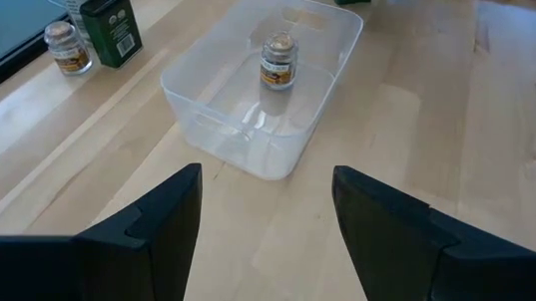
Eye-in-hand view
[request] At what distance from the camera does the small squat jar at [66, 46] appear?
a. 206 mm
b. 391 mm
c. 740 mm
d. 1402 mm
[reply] b. 391 mm
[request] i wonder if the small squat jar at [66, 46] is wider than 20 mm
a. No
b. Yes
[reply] b. Yes
